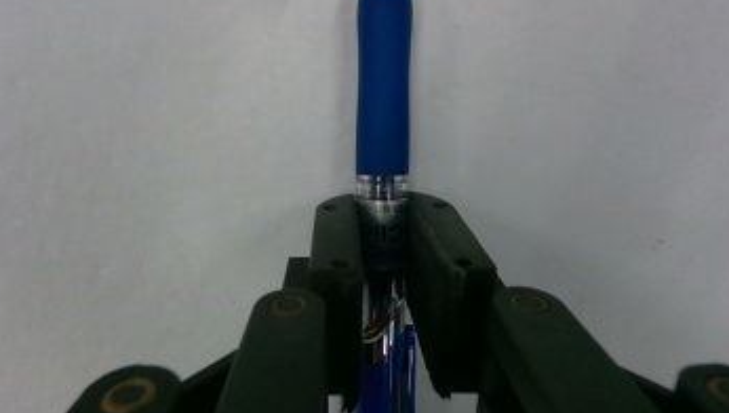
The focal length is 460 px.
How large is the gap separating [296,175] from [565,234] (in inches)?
2.61

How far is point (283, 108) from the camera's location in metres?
0.105

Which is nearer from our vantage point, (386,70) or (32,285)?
(386,70)

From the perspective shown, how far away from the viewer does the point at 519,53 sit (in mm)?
105

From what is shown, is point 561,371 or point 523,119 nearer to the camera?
point 561,371

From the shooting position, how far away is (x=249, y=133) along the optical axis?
106mm

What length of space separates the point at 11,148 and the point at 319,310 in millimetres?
91

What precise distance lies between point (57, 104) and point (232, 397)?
0.295 feet

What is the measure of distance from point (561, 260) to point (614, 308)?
0.061ft

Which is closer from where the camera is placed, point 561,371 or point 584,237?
point 561,371

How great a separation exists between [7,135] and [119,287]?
4.5 centimetres

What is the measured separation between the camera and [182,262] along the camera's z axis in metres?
0.110

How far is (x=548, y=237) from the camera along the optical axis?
0.368 feet

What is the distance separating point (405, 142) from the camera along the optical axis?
0.092 metres

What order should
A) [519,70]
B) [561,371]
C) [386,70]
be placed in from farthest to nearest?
[519,70]
[386,70]
[561,371]

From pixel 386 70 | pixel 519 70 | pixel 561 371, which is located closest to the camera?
pixel 561 371

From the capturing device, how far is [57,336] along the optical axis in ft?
0.369

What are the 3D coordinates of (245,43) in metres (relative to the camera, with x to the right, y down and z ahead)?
(-0.027, -0.037, 0.103)

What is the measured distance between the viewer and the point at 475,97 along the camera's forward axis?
0.106m

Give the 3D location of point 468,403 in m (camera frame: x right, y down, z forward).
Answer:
(0.027, 0.050, 0.119)

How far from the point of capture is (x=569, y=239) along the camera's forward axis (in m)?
0.113

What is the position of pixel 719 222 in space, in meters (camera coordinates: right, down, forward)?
(0.085, 0.004, 0.113)

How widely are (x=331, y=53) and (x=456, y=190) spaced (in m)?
0.043
